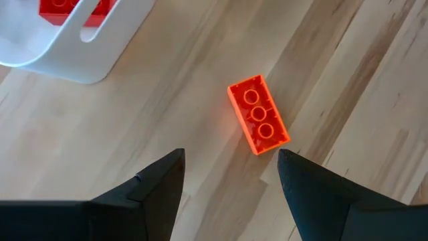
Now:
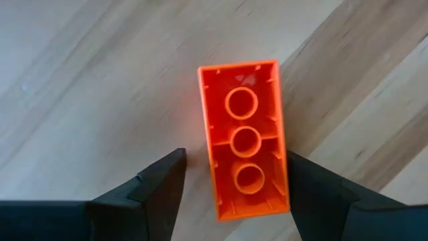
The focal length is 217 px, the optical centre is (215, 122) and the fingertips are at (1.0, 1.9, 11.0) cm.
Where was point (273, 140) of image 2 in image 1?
[272, 111]
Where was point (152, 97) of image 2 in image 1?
[206, 107]
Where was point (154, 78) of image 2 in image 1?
[206, 98]
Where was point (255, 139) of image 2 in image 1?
[263, 112]
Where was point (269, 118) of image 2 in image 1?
[266, 100]
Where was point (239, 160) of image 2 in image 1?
[257, 123]
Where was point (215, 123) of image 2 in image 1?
[242, 109]
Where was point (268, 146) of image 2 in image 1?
[270, 114]
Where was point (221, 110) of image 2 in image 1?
[243, 102]
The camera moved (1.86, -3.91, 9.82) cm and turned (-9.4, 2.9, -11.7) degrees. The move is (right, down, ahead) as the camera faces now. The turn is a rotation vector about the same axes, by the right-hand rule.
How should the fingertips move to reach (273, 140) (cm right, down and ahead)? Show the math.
Same point in image 1: (272, 111)
Lens distortion: small
With the camera's turn undone = (272, 111) rotated by (9.4, -2.9, 11.7) degrees = (266, 86)
Disparity in y = 86 - 140 = -54 px
Pixels from centre = 86 - 122 = -36 px
Depth = (focal length × move down - pixels from centre × move ahead) / disparity = (217 × (-3.91) - (-36) × 9.82) / (-54) = (-848.47 - (-353.52)) / (-54) = -494.95 / (-54) = 9.2 cm
Right of the camera = (x - centre x) × depth / focal length = (273 - 215) × 9.2 / 217 = 2.5 cm
Down from the camera = (y - centre y) × depth / focal length = (140 - 122) × 9.2 / 217 = 0.8 cm
Offset = (right, down, depth) - fingertips = (2.5, 0.8, 9.2) - (1.0, 1.9, 11.0) = (1.5, -1.1, -1.8) cm
Would closing now pinch that exact spot? maybe
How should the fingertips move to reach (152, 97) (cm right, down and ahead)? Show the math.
Same point in image 1: (206, 107)
Lens distortion: small
With the camera's turn undone = (206, 107) rotated by (9.4, -2.9, 11.7) degrees = (202, 68)
Disparity in x = 202 - 152 = 50 px
Pixels from centre = 202 - 215 = -13 px
Depth = (focal length × move right - pixels from centre × move ahead) / disparity = (217 × 1.86 - (-13) × 9.82) / 50 = (403.62 - (-127.66)) / 50 = 531.28 / 50 = 10.6 cm
Right of the camera = (x - centre x) × depth / focal length = (152 - 215) × 10.6 / 217 = -3.1 cm
Down from the camera = (y - centre y) × depth / focal length = (97 - 122) × 10.6 / 217 = -1.2 cm
Offset = (right, down, depth) - fingertips = (-3.1, -1.2, 10.6) - (1.0, 1.9, 11.0) = (-4.1, -3.1, -0.4) cm
Would closing now pinch that exact spot? no
